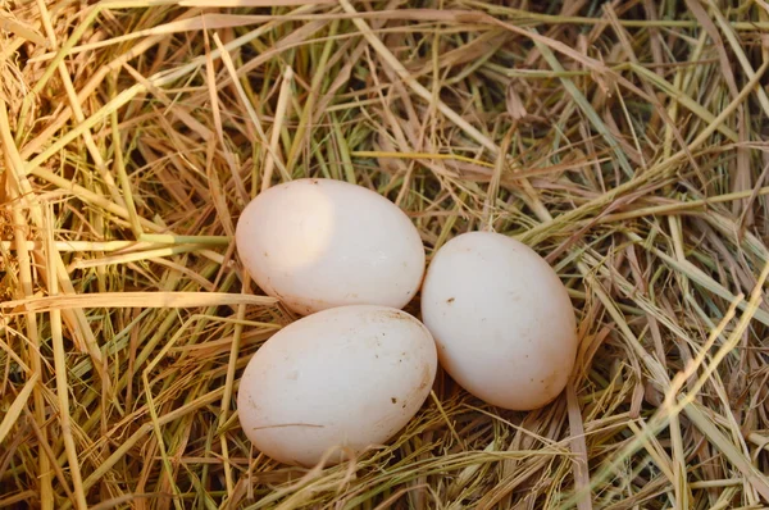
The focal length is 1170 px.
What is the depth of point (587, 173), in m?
0.42
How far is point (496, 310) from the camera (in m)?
0.35
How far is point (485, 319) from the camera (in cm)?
35.1
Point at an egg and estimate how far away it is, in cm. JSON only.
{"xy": [335, 382], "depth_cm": 33.7}
